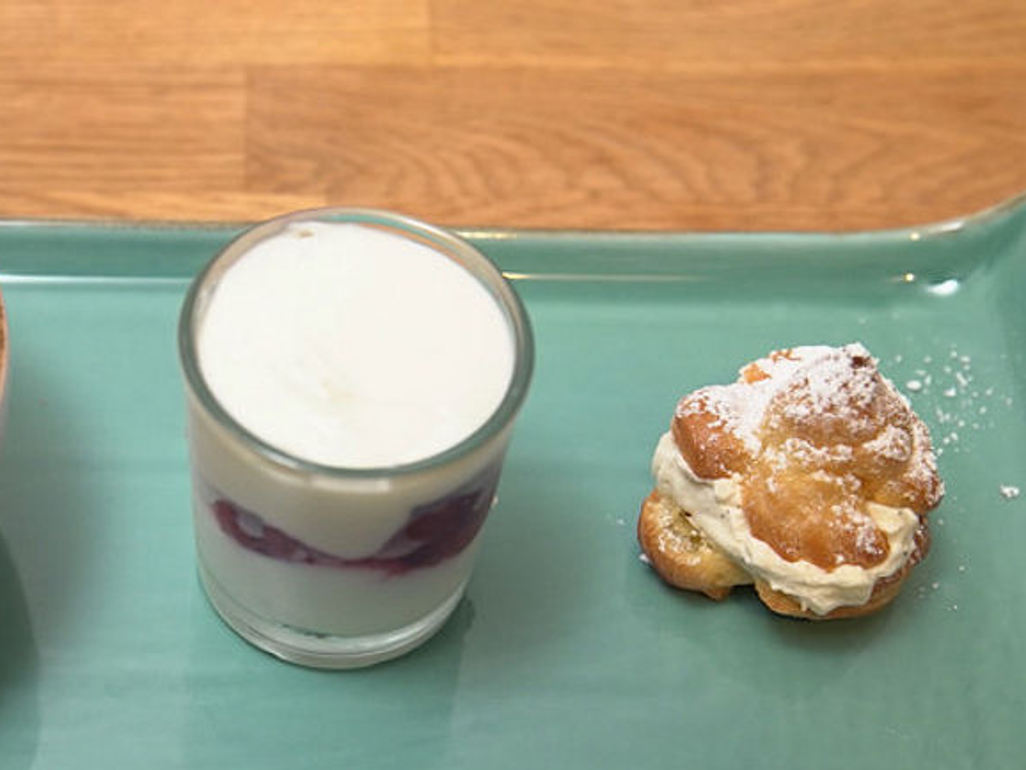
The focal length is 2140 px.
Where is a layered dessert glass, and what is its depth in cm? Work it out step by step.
Position in the image: (347, 428)
Edges: (322, 666), (371, 212)
Span in the image = √((371 - 322)² + (666 - 212)²) = 457 px
Physical span ≈ 7.6 cm
Depth = focal length × physical span / span in the image = 2140 × 7.6 / 457 = 35.6 cm
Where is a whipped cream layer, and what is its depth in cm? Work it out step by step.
Position in the image: (355, 346)
Edges: (199, 322), (512, 371)
Span in the image = √((512 - 199)² + (371 - 322)²) = 317 px
Physical span ≈ 5.3 cm
Depth = focal length × physical span / span in the image = 2140 × 5.3 / 317 = 35.8 cm
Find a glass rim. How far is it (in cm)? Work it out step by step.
Position in the image: (407, 231)
Edges: (180, 323), (531, 348)
Span in the image = √((531 - 180)² + (348 - 323)²) = 352 px
Physical span ≈ 5.9 cm
Depth = focal length × physical span / span in the image = 2140 × 5.9 / 352 = 35.9 cm
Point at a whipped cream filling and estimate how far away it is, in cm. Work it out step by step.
Position in the image: (767, 559)
Edges: (654, 481), (884, 577)
Span in the image = √((884 - 654)² + (577 - 481)²) = 249 px
Physical span ≈ 4.5 cm
Depth = focal length × physical span / span in the image = 2140 × 4.5 / 249 = 38.7 cm
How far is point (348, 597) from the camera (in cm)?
37.2
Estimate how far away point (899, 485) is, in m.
0.390
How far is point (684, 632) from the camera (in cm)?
39.8
